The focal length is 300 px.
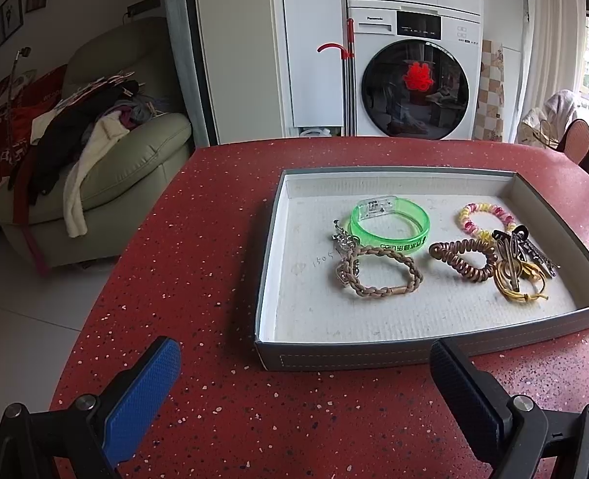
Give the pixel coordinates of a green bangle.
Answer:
(389, 223)

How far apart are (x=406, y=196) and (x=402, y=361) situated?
210 millimetres

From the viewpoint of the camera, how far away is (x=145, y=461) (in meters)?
0.132

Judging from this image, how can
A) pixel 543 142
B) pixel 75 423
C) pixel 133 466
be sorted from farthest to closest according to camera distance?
1. pixel 543 142
2. pixel 133 466
3. pixel 75 423

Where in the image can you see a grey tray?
[350, 360]

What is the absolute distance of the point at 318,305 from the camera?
0.707 feet

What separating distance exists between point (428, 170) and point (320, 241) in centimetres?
15.3

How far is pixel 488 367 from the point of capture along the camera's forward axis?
0.519 feet

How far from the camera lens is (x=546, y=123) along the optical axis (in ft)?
2.479

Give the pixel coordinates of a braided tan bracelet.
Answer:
[378,270]

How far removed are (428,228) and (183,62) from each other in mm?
1064

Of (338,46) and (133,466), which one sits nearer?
(133,466)

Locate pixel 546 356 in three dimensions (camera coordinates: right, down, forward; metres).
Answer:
(0.186, 0.085, 0.151)

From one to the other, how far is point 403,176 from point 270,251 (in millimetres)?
183

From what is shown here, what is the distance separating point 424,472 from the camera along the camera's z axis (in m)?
0.116

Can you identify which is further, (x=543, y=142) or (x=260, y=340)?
(x=543, y=142)

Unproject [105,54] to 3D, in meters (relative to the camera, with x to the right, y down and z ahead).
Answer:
(-0.992, -0.975, 1.116)

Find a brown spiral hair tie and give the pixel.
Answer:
(464, 257)

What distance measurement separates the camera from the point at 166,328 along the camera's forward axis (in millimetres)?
216

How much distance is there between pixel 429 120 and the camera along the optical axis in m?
1.195

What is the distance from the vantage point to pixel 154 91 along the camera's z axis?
1.131 meters
